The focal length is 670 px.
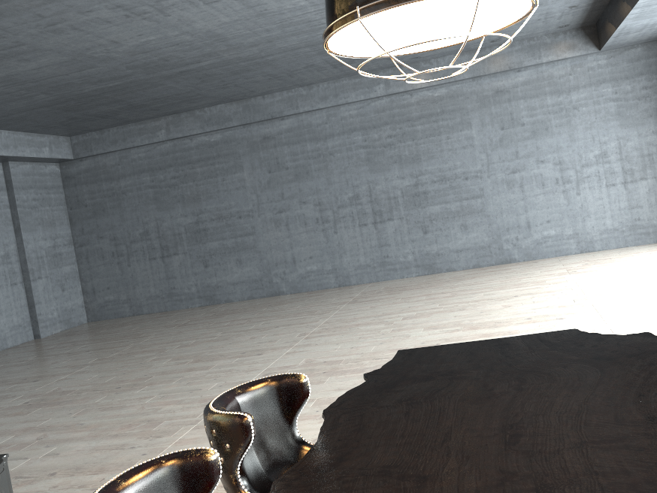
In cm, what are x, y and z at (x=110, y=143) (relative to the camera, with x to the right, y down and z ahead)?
(-494, -233, 1522)

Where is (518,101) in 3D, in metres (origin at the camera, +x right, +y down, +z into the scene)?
(3.78, -2.89, 13.08)

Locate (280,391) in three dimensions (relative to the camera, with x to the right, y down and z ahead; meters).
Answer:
(-0.18, 0.56, 2.60)

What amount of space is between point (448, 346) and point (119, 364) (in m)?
7.38

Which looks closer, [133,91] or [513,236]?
[133,91]

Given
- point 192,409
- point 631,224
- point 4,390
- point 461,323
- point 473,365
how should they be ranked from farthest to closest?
point 631,224, point 4,390, point 461,323, point 192,409, point 473,365

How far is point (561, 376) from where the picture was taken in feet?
8.34

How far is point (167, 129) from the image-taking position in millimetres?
14847

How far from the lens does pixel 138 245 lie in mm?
15490

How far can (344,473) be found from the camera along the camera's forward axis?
2000 mm

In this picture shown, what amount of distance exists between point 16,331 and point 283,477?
13.6 metres

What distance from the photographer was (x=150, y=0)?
744 cm

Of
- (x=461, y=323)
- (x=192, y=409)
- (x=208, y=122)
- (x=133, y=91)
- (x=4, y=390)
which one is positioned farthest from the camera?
(x=208, y=122)

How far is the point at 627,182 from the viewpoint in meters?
12.7

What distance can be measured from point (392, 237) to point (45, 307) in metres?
7.66

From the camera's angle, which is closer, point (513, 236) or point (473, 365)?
point (473, 365)

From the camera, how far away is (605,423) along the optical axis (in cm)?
202

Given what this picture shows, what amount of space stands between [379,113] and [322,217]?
253 centimetres

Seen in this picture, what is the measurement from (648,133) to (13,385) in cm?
1169

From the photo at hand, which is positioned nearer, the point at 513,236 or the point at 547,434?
the point at 547,434

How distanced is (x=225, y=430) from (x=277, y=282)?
41.1ft

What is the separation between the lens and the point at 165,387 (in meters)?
7.74

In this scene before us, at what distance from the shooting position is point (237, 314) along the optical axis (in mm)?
12879
